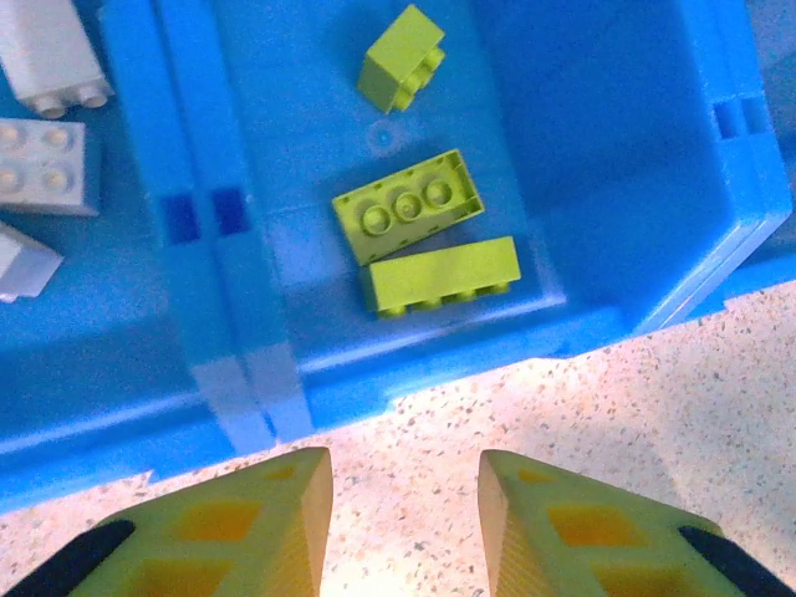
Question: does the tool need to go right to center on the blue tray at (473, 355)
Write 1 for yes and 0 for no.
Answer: 1

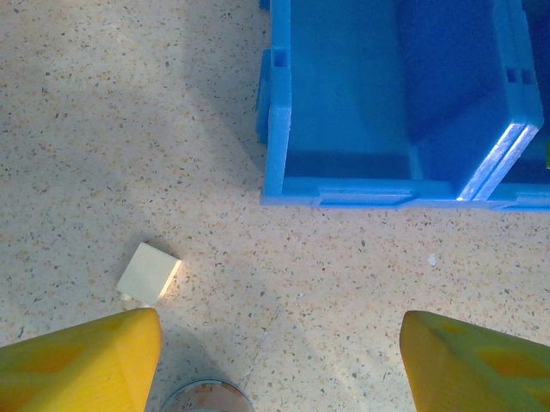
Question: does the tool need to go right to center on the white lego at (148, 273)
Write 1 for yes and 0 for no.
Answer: 0

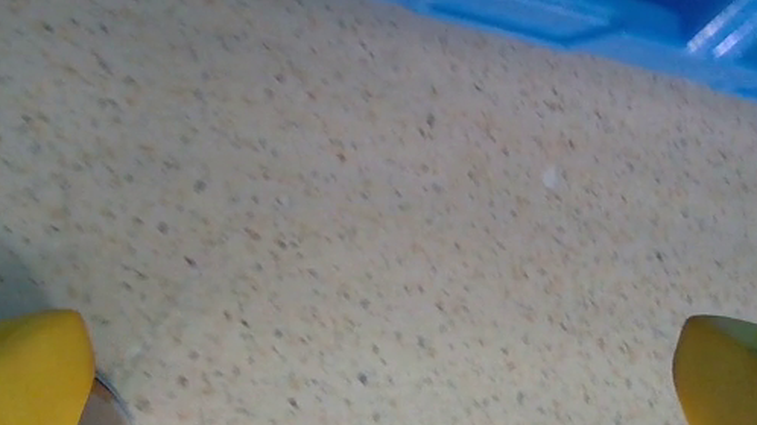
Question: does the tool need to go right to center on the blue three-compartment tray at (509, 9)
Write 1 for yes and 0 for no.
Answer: 1

